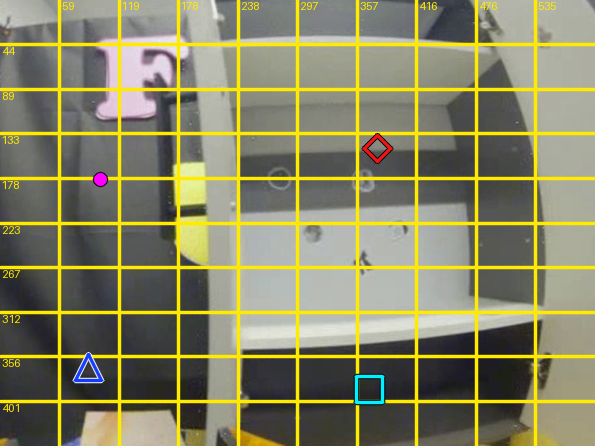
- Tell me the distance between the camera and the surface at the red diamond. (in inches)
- 34.4 in
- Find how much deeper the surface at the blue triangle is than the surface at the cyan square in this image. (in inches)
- 6.4 in
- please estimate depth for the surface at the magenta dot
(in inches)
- 39.1 in
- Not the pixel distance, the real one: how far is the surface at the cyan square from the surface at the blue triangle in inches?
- 27.6 in
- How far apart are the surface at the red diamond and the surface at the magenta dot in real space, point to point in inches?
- 27.8 in
